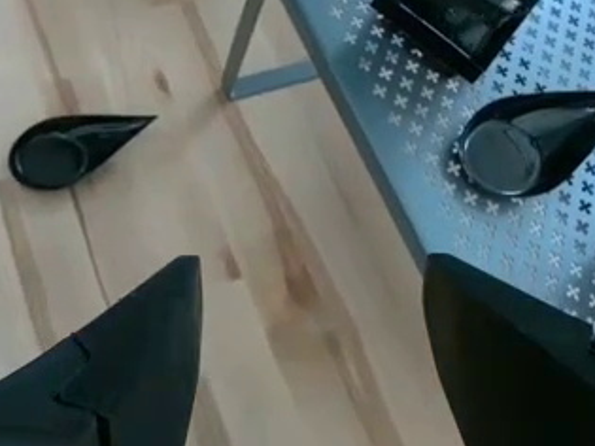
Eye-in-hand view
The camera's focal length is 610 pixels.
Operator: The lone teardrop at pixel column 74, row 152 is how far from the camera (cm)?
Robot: Around 39.2 cm.
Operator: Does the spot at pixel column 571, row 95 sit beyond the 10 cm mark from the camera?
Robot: Yes
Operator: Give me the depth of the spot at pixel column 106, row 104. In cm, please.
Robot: That's 42.5 cm.
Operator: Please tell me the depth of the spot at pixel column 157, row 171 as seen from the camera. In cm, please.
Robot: That's 41.7 cm.
